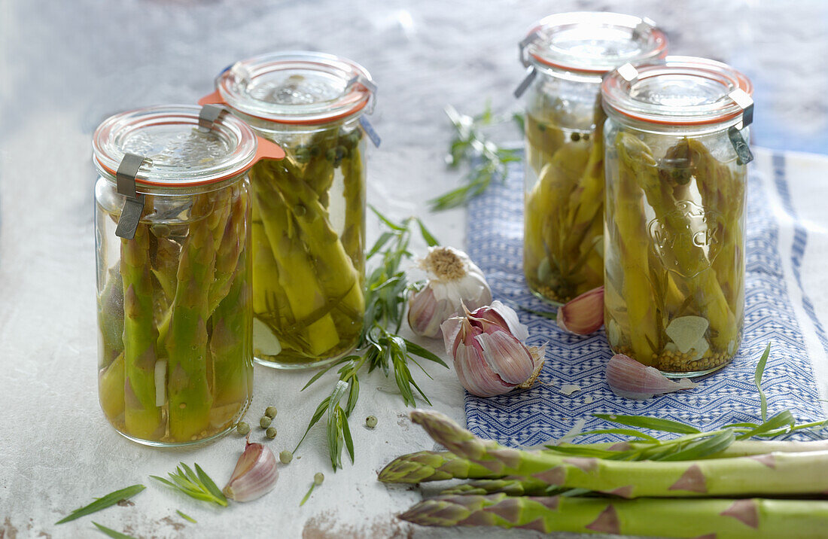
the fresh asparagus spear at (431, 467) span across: 1.2 cm
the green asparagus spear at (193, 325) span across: 1.5 cm
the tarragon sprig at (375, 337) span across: 4.3 cm
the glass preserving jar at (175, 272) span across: 6.3 cm
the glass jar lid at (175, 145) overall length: 6.8 cm
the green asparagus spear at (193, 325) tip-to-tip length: 10.2 cm
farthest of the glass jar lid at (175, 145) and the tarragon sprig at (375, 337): the tarragon sprig
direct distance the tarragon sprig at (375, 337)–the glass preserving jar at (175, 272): 13.3 cm
